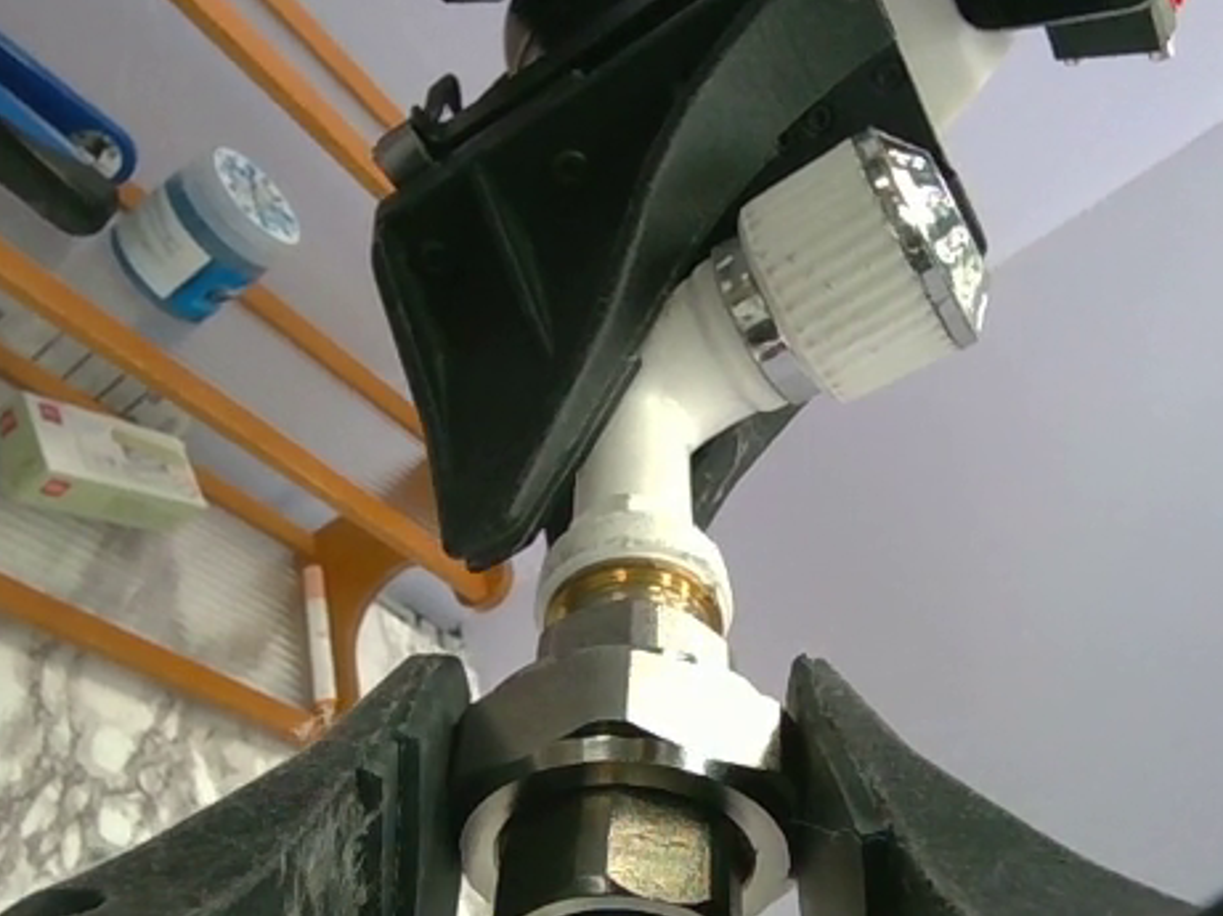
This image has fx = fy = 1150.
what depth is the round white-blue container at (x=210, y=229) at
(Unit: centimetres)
56.3
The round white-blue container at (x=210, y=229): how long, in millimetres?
89
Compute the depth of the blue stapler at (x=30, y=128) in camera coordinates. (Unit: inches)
20.3
